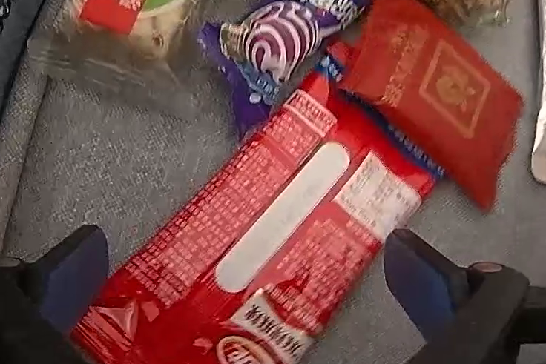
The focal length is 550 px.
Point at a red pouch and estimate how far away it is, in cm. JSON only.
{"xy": [437, 83], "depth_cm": 19.5}
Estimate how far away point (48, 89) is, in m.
0.181
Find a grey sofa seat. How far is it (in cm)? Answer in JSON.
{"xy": [89, 143], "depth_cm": 17.7}
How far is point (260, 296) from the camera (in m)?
0.163
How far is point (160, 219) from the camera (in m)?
0.174
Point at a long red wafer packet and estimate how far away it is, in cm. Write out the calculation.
Position in the image: (266, 245)
Endpoints: (203, 187), (334, 312)
Span in the image = √((334 - 203)² + (312 - 187)²) = 181 px
Real span ≈ 5.8 cm
Distance = focal length · real span / span in the image = 550 · 5.8 / 181 = 17.6 cm
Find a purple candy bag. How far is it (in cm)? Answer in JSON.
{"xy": [282, 31], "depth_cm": 18.0}
